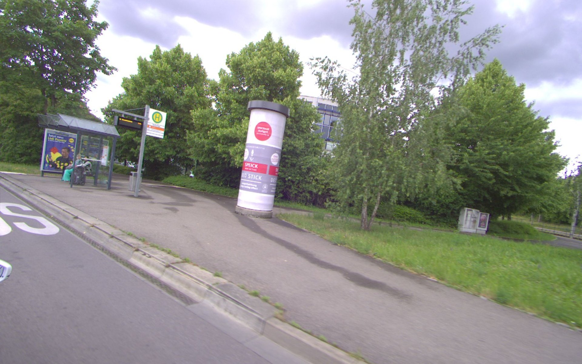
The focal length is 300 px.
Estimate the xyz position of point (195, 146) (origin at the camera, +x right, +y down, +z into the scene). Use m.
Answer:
(-6.63, -2.90, 20.48)

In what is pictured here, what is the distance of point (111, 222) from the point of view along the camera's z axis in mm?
6633

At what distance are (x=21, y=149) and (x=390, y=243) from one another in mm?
24969

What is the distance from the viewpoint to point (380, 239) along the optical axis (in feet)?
30.5

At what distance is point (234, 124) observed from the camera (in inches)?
801

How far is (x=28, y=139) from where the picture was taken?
2064 centimetres

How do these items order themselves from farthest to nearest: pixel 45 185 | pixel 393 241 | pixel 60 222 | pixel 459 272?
pixel 45 185 → pixel 393 241 → pixel 60 222 → pixel 459 272

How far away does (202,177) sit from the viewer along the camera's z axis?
22697 mm

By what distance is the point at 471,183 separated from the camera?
19261mm

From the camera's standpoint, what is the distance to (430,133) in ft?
30.0

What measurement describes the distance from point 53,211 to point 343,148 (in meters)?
8.71

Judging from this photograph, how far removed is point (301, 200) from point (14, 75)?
17.3 metres

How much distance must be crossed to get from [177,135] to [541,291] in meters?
24.9

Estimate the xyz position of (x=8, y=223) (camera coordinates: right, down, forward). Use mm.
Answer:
(-5679, 638, 5986)

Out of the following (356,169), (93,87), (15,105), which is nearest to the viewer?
(356,169)

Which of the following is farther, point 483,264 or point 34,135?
point 34,135

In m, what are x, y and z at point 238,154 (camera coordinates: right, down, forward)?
(-3.26, -2.08, 18.05)

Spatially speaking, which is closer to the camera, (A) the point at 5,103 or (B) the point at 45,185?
(B) the point at 45,185

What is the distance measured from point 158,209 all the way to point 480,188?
19337 mm

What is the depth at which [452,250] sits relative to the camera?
775 centimetres

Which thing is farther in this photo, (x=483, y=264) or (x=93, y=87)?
(x=93, y=87)

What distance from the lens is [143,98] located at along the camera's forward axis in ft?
74.8

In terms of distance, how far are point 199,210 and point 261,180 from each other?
2.43 metres
